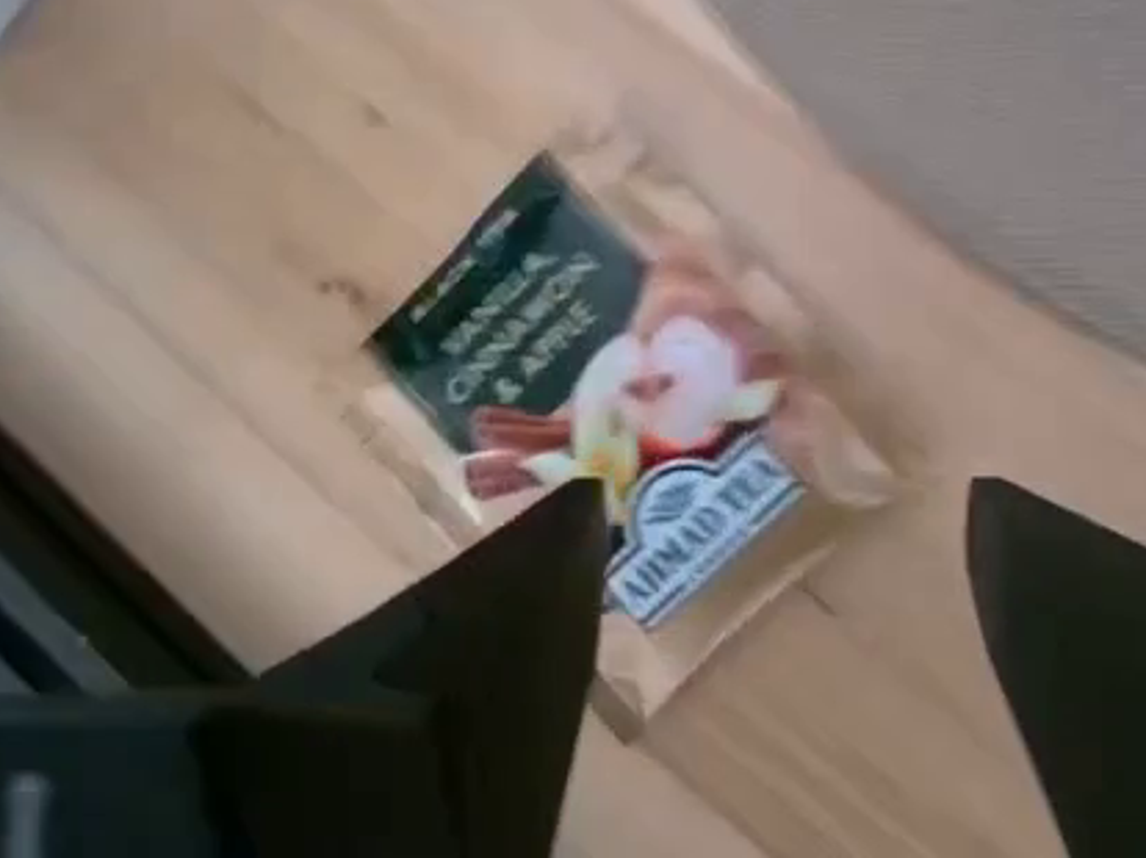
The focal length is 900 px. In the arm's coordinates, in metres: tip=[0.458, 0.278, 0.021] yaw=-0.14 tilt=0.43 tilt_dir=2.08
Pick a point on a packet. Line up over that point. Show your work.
Packet: pixel (596, 350)
Going straight down, the gripper lands at: (824, 493)
Offset right in the image ~ -0.035 m
Offset up in the image ~ 0.021 m
Image right, in the arm's axes = (cos(yaw), sin(yaw)) = (cos(-0.14), sin(-0.14)) = (0.990, -0.140)
Image up, in the arm's axes = (-sin(yaw), cos(yaw)) = (0.140, 0.990)
Move = offset right * image right + offset up * image up = -0.035 * (0.990, -0.140) + 0.021 * (0.140, 0.990) = (-0.032, 0.026) m
Goal = tip + move = (0.458, 0.278) + (-0.032, 0.026) = (0.426, 0.304) m
Distance to move = sqrt((-0.032)**2 + 0.026**2) = 0.041 m
Lined up to begin with (within 0.02 m)? 0.041 >= 0.02, so no
